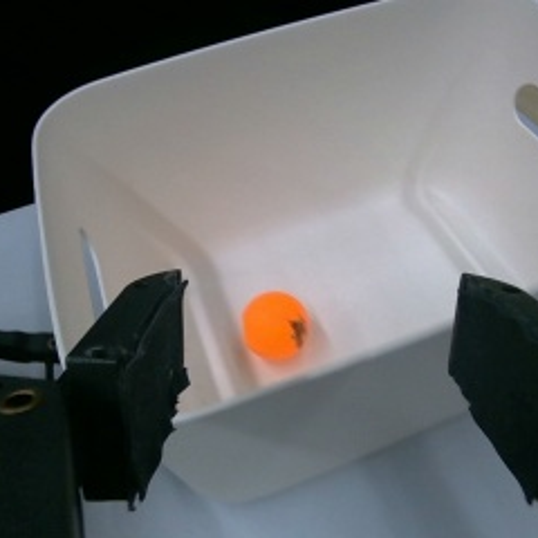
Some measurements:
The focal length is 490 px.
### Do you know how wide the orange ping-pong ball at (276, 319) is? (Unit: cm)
3.8

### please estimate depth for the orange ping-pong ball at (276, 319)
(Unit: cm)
28.6

